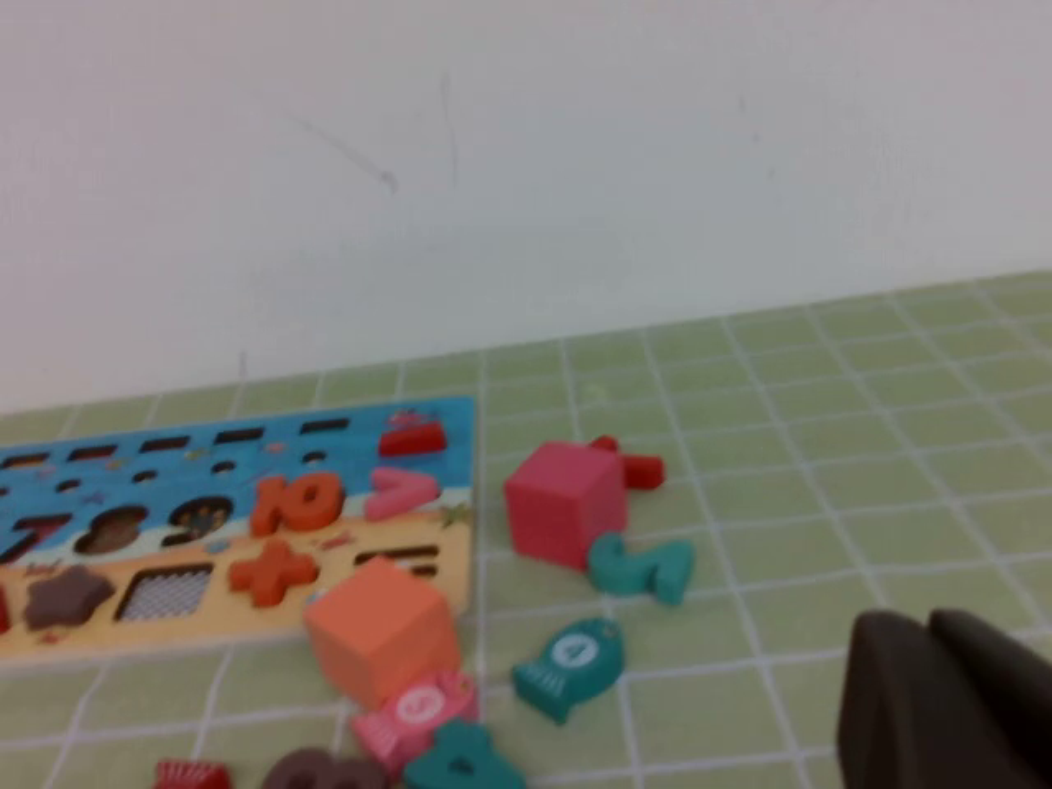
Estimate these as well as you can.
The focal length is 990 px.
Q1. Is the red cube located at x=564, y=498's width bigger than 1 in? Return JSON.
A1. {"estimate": true}

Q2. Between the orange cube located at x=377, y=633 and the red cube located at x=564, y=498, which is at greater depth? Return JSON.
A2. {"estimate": "red cube"}

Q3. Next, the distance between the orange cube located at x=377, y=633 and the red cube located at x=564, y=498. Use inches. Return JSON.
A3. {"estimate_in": 3.8}

